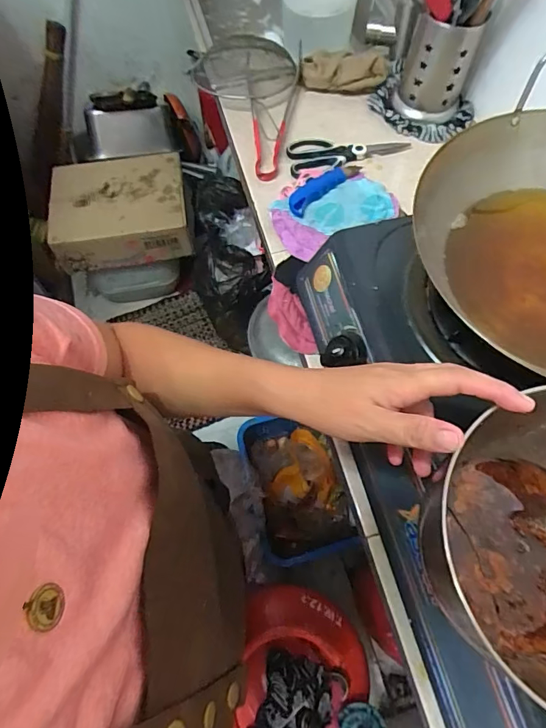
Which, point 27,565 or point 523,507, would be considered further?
point 523,507

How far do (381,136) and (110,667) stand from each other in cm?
76.5

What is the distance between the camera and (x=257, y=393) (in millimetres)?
331

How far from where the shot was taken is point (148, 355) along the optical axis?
0.389 metres

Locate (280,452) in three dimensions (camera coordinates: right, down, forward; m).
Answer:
(0.020, 0.247, 1.253)

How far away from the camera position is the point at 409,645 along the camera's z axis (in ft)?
1.447

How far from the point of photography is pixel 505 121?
0.459m

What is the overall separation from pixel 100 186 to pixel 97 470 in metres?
1.295

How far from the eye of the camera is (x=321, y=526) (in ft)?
3.788

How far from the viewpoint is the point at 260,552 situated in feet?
3.386

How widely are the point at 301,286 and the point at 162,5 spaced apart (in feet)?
3.995

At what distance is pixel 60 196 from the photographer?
4.357 feet

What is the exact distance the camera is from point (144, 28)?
1.387 m

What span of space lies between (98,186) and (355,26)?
2.652ft

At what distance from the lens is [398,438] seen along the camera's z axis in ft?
0.954

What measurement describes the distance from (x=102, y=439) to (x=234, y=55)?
0.833 meters

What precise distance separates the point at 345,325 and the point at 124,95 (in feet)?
4.177

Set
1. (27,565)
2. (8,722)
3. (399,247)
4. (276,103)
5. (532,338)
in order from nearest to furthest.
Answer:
1. (8,722)
2. (27,565)
3. (532,338)
4. (399,247)
5. (276,103)

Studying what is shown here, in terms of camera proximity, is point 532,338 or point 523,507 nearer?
point 523,507

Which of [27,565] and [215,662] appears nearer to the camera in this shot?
[27,565]

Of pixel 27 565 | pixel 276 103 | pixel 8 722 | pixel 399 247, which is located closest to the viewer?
pixel 8 722

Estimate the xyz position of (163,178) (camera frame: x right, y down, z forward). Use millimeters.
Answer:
(-324, -549, 1330)

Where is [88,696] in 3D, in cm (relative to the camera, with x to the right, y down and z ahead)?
(-8.9, 16.1, 21.7)
